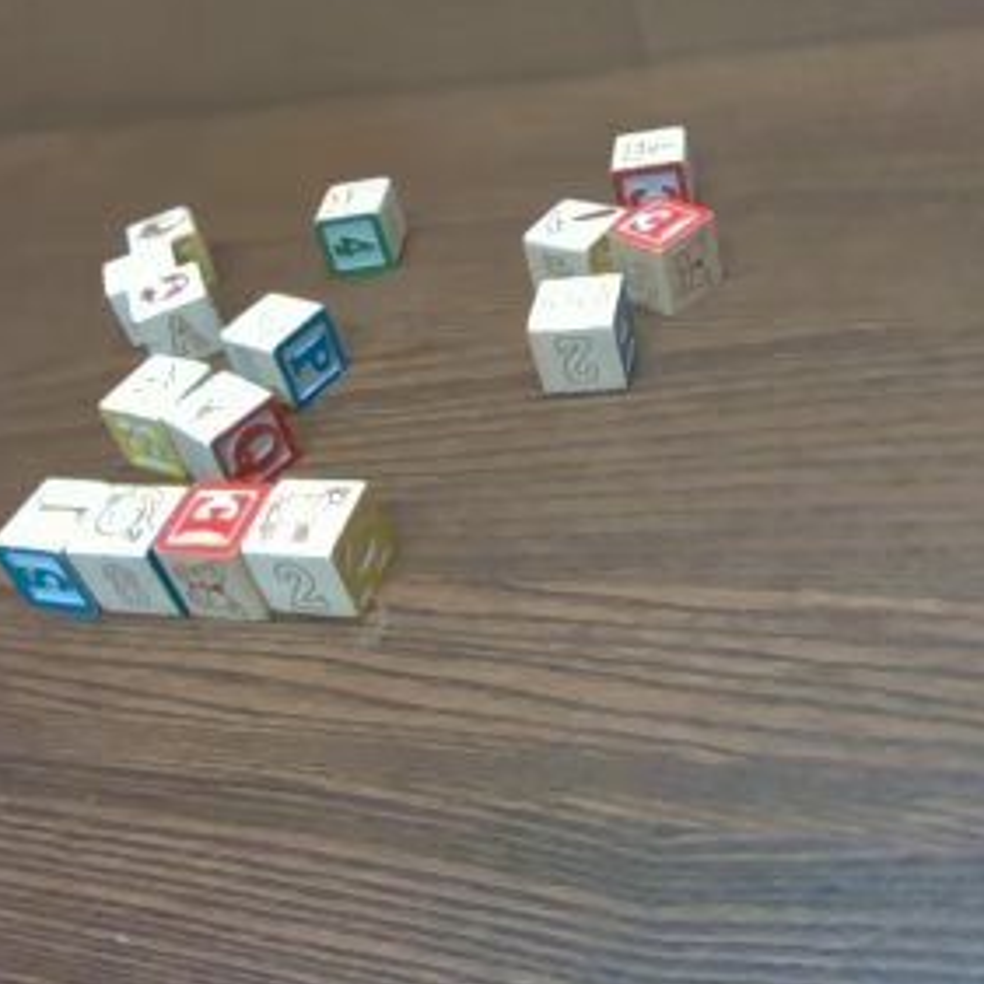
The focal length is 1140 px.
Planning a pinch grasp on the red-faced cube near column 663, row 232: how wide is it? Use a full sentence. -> The real width of the red-faced cube near column 663, row 232 is roughly 3.7 centimeters.
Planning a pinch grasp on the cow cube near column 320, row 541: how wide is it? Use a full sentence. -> The real width of the cow cube near column 320, row 541 is roughly 4.6 centimeters.
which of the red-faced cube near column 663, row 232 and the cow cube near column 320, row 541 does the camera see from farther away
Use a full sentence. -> Out of the red-faced cube near column 663, row 232 and the cow cube near column 320, row 541, the one further from the camera is the red-faced cube.
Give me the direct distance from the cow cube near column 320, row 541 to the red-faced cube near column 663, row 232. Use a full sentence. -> The distance from the cow cube near column 320, row 541 to the red-faced cube near column 663, row 232 is 17.2 centimeters.
